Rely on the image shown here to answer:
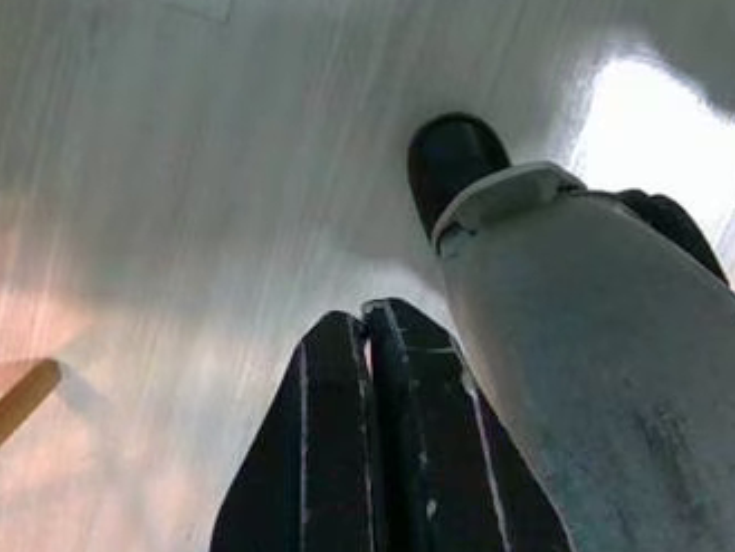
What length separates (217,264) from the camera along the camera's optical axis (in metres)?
0.651

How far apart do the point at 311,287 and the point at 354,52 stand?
0.165 metres

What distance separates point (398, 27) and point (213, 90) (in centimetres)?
13.1

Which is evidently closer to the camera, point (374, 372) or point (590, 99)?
point (374, 372)

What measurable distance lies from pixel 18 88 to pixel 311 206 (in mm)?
217

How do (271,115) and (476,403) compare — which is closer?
(476,403)

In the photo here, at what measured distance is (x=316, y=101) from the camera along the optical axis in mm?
615

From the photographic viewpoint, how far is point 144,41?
1.972 feet

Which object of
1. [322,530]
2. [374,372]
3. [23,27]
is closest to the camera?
[322,530]

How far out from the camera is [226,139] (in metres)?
0.623

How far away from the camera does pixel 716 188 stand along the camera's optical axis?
24.90 inches

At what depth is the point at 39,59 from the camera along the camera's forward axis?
1.984 ft

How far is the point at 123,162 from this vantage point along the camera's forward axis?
24.71 inches

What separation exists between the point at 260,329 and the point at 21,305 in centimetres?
17.6

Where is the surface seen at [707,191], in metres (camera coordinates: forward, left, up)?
(0.633, -0.228, 0.059)

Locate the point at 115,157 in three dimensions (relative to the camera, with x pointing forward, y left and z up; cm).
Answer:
(62.7, 17.6, 8.3)

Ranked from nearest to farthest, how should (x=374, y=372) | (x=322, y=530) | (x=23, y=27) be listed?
(x=322, y=530) → (x=374, y=372) → (x=23, y=27)

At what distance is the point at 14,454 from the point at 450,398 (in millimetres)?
687

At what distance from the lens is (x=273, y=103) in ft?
2.021

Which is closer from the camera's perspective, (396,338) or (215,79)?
(396,338)

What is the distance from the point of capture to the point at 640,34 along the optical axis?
0.601 meters

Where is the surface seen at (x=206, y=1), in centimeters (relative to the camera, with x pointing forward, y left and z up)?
(59.2, 10.7, 18.2)
